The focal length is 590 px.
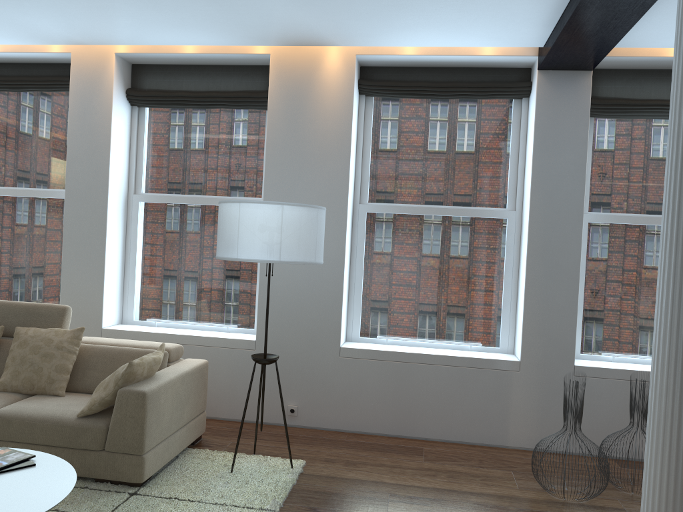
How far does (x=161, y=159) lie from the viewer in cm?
531

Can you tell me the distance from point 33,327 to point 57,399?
2.31 feet

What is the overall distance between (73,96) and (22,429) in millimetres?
2858

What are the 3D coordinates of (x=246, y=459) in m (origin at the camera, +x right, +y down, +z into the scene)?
(-0.64, 1.36, 3.97)

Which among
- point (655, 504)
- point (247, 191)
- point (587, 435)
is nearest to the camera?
point (655, 504)

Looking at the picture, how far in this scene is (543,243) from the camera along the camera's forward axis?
14.7 feet

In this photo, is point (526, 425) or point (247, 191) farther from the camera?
point (247, 191)

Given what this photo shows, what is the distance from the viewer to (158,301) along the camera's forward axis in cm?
529

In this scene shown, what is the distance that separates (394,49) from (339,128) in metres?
0.75

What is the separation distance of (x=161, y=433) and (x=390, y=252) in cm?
233

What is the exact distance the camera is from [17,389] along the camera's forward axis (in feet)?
12.9

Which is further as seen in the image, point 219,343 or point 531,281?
point 219,343

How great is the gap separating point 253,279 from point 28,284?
7.05ft

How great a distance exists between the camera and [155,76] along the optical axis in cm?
522

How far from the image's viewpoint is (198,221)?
17.2 feet

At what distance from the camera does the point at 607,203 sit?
477cm

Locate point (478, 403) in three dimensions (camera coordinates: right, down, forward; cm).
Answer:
(106, 114, 457)

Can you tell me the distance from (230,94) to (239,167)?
0.63m

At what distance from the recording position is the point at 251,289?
5.17 metres

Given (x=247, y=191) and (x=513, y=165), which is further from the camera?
(x=247, y=191)

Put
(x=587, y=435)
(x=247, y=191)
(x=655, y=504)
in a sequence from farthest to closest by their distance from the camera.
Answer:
1. (x=247, y=191)
2. (x=587, y=435)
3. (x=655, y=504)

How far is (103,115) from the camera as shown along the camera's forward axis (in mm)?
4993

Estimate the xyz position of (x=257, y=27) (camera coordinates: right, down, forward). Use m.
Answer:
(-0.60, -1.62, 4.18)
